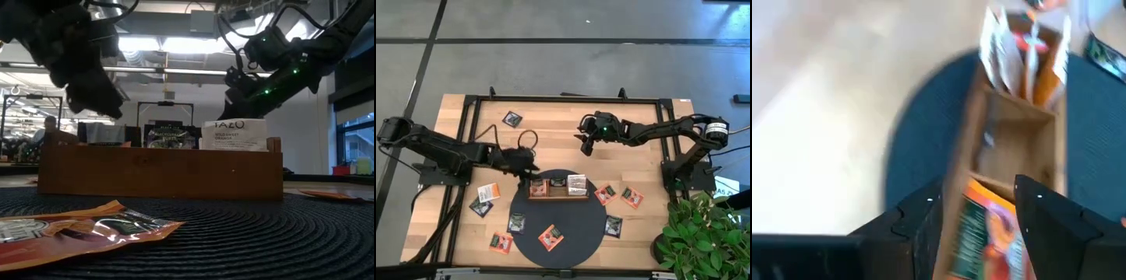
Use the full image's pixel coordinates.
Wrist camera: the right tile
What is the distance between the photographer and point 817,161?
0.191 meters

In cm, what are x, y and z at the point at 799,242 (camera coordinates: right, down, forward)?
(-1.9, 1.4, 3.5)

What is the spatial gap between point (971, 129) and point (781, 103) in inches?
5.95

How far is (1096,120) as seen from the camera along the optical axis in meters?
0.287

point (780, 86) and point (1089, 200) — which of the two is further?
point (1089, 200)

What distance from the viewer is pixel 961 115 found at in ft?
0.797

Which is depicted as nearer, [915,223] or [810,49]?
[915,223]

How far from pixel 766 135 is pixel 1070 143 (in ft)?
0.910

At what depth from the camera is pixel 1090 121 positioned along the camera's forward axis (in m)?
0.284

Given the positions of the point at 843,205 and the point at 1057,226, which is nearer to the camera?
the point at 1057,226

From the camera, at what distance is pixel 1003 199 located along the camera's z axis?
0.165 m

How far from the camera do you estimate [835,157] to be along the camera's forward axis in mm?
196

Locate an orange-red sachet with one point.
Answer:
(985, 235)

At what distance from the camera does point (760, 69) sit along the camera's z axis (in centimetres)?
21.2

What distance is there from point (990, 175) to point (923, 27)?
18.3 centimetres

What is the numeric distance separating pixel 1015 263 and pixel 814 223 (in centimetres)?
13.4

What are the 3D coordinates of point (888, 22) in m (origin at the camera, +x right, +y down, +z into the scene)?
(-0.054, -0.127, 0.274)

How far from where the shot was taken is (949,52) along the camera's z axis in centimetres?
27.8
